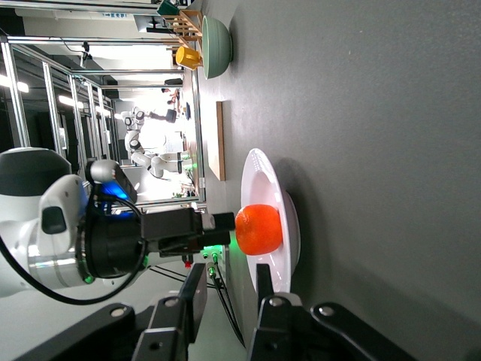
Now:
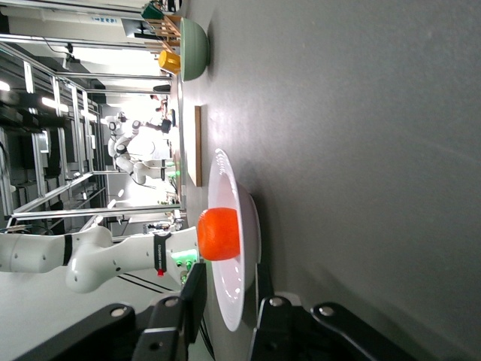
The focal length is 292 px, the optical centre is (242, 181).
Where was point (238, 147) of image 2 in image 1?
[271, 144]
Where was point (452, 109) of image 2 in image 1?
out of view
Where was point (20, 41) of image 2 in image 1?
[38, 43]
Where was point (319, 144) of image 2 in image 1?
[367, 147]
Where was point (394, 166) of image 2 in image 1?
[452, 171]
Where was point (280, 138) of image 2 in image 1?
[321, 139]
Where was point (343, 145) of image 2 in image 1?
[395, 149]
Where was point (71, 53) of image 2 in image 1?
[88, 52]
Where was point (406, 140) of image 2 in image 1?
[466, 148]
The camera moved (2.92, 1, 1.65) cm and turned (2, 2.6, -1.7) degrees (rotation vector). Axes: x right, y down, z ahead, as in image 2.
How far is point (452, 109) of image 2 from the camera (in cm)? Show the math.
Match in image 1: out of view, so can't triangulate
Estimated depth ≈ 10.5 cm
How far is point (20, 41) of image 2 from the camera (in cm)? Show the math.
Match in image 1: (38, 43)
Lens distortion: small
Corrected for the turn = (38, 43) rotated by (-2, -2.6, 1.7) degrees = (25, 45)
Disparity in x = 25 - 20 = 5 px, too small to triangulate
Estimated depth ≈ 185.3 cm
